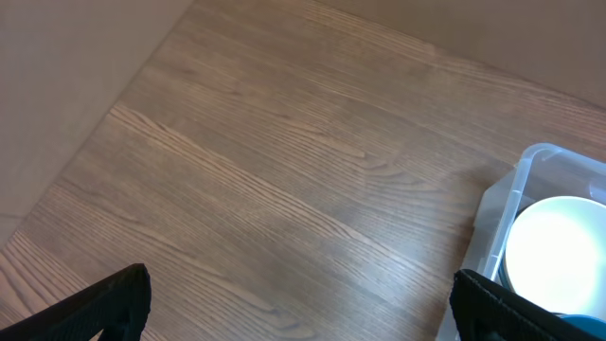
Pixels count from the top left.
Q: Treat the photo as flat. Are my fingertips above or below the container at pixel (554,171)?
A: Below.
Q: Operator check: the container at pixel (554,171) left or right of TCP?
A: Right.
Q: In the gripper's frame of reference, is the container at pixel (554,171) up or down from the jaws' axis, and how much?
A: Down 9.3cm.
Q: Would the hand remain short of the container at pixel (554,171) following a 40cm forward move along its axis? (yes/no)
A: No.
